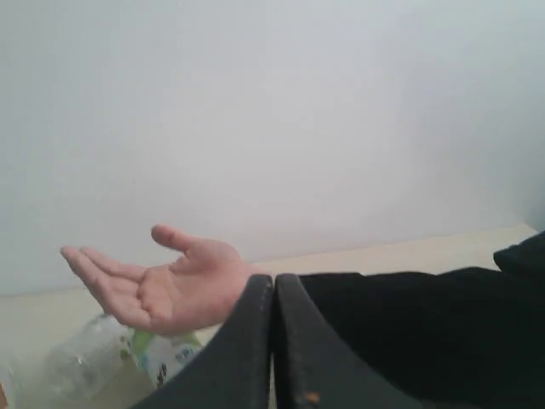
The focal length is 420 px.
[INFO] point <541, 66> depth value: 64 cm
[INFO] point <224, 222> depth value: 71 cm
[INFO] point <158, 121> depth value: 66 cm
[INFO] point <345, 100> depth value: 65 cm
